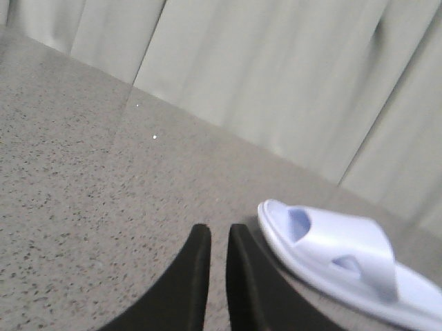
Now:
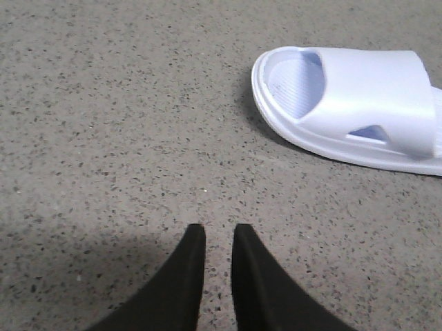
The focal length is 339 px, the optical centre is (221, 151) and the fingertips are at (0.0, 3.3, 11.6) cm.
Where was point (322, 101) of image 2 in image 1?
[310, 234]
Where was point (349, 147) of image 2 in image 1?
[331, 276]
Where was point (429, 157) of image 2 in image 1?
[394, 300]
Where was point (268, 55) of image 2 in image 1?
[268, 201]
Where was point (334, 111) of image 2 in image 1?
[319, 242]
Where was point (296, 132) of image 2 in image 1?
[292, 255]
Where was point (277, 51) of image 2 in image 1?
[274, 201]
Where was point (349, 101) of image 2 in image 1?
[329, 235]
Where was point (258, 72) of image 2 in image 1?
[263, 207]
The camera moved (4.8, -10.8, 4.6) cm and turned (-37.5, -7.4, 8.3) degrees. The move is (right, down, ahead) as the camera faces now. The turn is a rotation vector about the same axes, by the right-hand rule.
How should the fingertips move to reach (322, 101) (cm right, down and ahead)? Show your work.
Match in image 1: (310, 234)
Lens distortion: small
Corrected for the turn = (310, 234) rotated by (37.5, 7.4, -8.3) degrees = (364, -19)
Shift in y = -19 − 101 = -120 px
Pixels from centre = -19 − 151 = -170 px
Depth = (focal length × move down − pixels from centre × move ahead) ÷ shift = (339 × (-10.8) − (-170) × 4.6) ÷ (-120) = (-3661.2 − (-782)) ÷ (-120) = -2879.2 ÷ (-120) = 24.0 cm
Right of the camera = (x − centre x) × depth ÷ focal length = (322 − 221) × 24.0 ÷ 339 = 7.2 cm
Down from the camera = (y − centre y) × depth ÷ focal length = (101 − 151) × 24.0 ÷ 339 = -3.5 cm
From the fingertips = (right, down, depth) − fingertips = (7.2, -3.5, 24.0) − (0.0, 3.3, 11.6) = (7.2, -6.8, 12.4) cm
Between the fingers? no
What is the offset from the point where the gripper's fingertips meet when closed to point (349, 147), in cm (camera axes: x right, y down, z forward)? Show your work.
Match in image 1: (331, 276)
Lens distortion: small
Corrected for the turn = (331, 276) rotated by (37.5, 7.4, -8.3) degrees = (384, 25)
Shift in y = 25 − 147 = -122 px
Pixels from centre = 25 − 151 = -126 px
Depth = (focal length × move down − pixels from centre × move ahead) ÷ shift = (339 × (-10.8) − (-126) × 4.6) ÷ (-122) = (-3661.2 − (-579.6)) ÷ (-122) = -3081.6 ÷ (-122) = 25.3 cm
Right of the camera = (x − centre x) × depth ÷ focal length = (349 − 221) × 25.3 ÷ 339 = 9.6 cm
Down from the camera = (y − centre y) × depth ÷ focal length = (147 − 151) × 25.3 ÷ 339 = -0.3 cm
From the fingertips = (right, down, depth) − fingertips = (9.6, -0.3, 25.3) − (0.0, 3.3, 11.6) = (9.6, -3.6, 13.7) cm
Between the fingers? no
